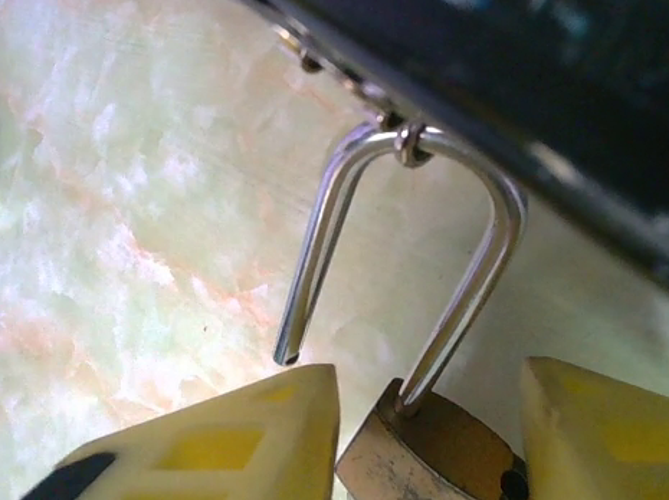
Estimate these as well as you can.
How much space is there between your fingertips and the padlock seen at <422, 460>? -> 1.1 cm
